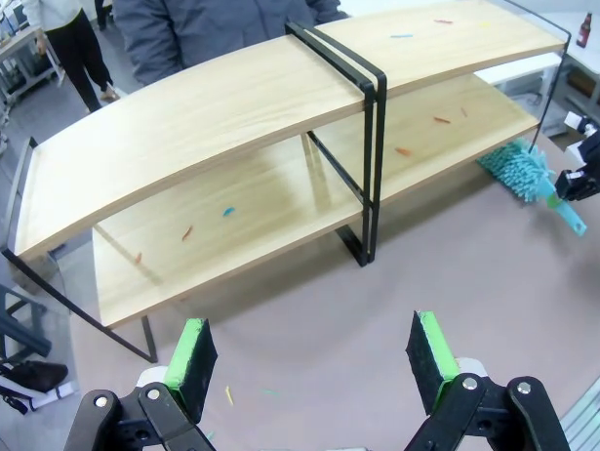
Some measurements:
What depth does the camera see the spot at [60, 439] at in millimeters? Reply in plain English.
1002 mm, roughly.
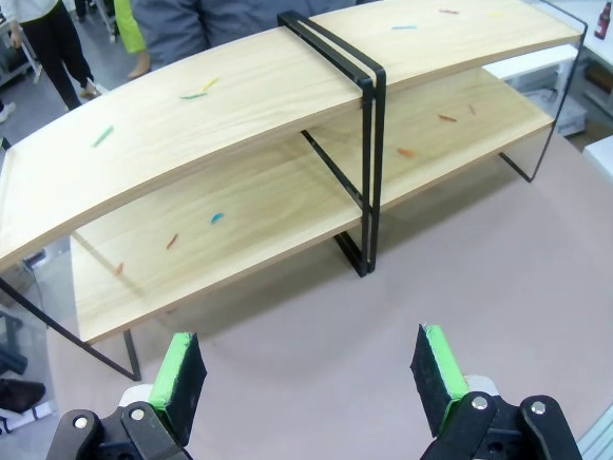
What depth does the camera see the spot at [587, 199] at in millimeters? Reply in plain English.
647 mm, roughly.
